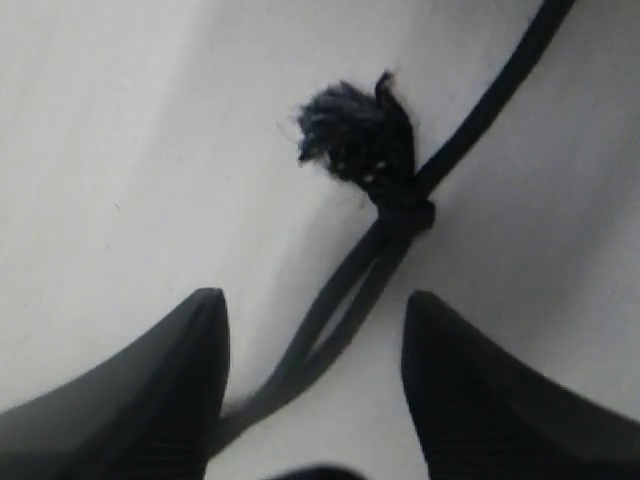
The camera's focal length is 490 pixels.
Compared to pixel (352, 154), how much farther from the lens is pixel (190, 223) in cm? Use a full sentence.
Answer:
The extra depth of pixel (190, 223) over pixel (352, 154) is 2.6 cm.
